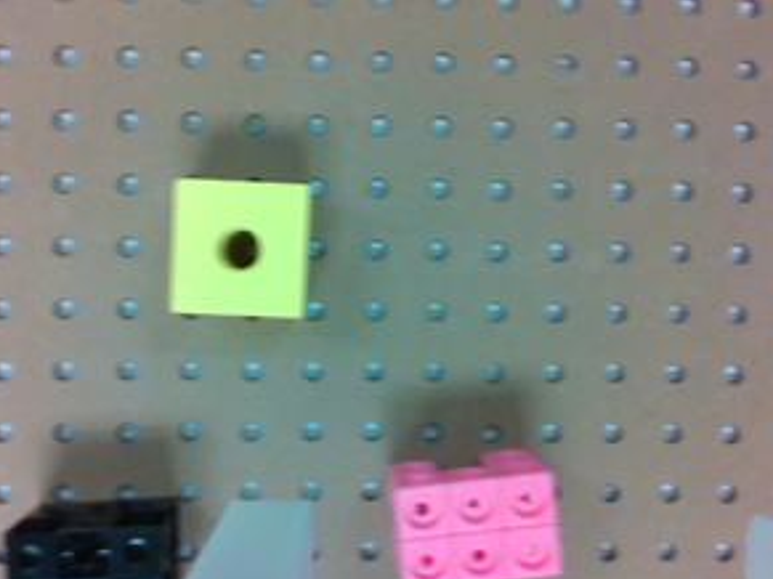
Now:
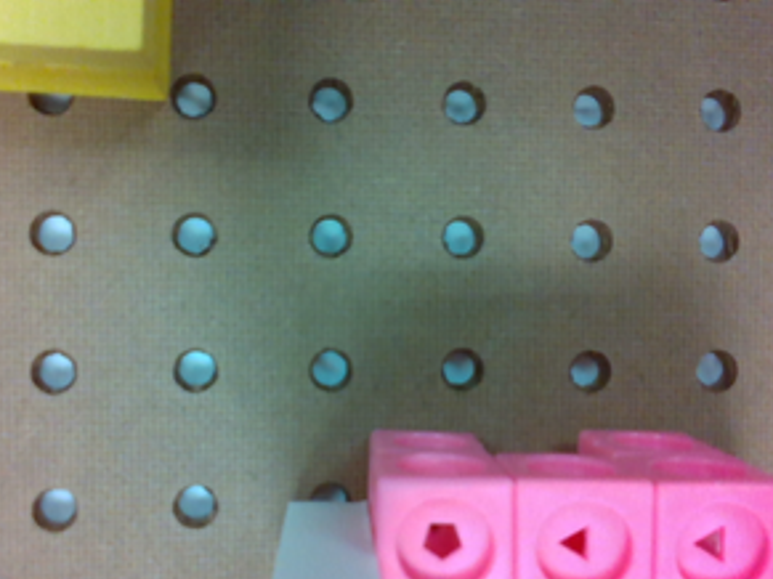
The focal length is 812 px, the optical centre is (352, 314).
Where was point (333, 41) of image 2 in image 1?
[374, 285]
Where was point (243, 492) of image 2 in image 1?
[332, 486]
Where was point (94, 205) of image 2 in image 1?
[269, 359]
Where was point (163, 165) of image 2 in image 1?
[299, 341]
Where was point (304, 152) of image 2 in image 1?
[361, 334]
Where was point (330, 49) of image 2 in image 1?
[373, 288]
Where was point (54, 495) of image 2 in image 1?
[250, 486]
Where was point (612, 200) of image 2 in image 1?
[502, 355]
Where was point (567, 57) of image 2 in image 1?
[481, 290]
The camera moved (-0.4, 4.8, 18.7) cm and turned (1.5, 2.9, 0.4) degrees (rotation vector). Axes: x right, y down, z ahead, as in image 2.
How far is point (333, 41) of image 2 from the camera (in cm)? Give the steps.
Same point in image 1: (374, 285)
Lens distortion: small
Without the rotation = (374, 285) rotated by (-1.5, -2.9, -0.4) degrees = (333, 306)
Shift in y = 306 - 41 = 265 px
Pixels from centre = 306 - 314 = -8 px
Depth = (focal length * move down - pixels from centre * move ahead) / shift = (812 * 4.8 - (-8) * 18.7) / 265 = (3897.6 - (-149.6)) / 265 = 4047.2 / 265 = 15.3 cm
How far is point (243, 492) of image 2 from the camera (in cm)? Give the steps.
Same point in image 1: (332, 486)
Lens distortion: small
Without the rotation = (332, 486) rotated by (-1.5, -2.9, -0.4) degrees = (292, 509)
Shift in x = 292 - 243 = 49 px
Pixels from centre = 292 - 352 = -60 px
Depth = (focal length * move right - pixels from centre * move ahead) / shift = (812 * (-0.4) - (-60) * 18.7) / 49 = (-324.8 - (-1122)) / 49 = 797.2 / 49 = 16.3 cm
